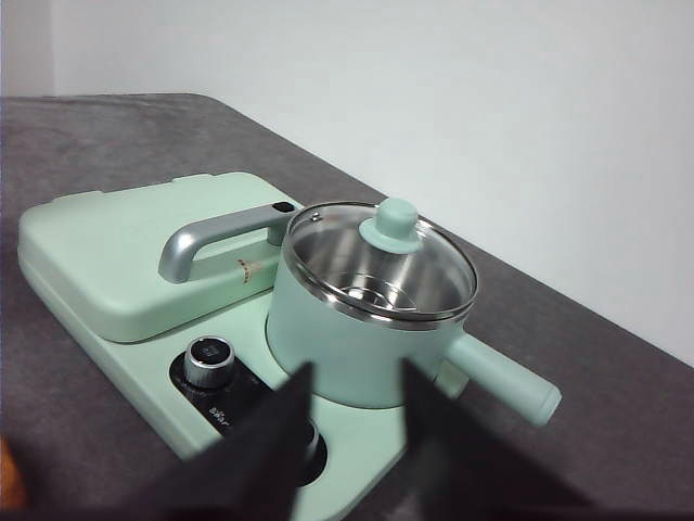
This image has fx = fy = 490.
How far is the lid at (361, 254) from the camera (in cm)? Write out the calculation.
Real size ~ 15.3 cm
Endpoints: (286, 236), (477, 283)
Size in the image = sqrt((477 - 286)**2 + (283 - 236)**2) = 197 px
Distance from the camera = focal length * real size / size in the image = 490 * 15.3 / 197 = 38.1 cm
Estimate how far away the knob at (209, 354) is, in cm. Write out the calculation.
Real size ~ 3.6 cm
Endpoints: (209, 337), (209, 388)
Size in the image = 388 - 337 = 51 px
Distance from the camera = focal length * real size / size in the image = 490 * 3.6 / 51 = 34.6 cm
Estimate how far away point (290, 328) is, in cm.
36.0
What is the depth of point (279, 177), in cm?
80.4
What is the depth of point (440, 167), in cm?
79.2
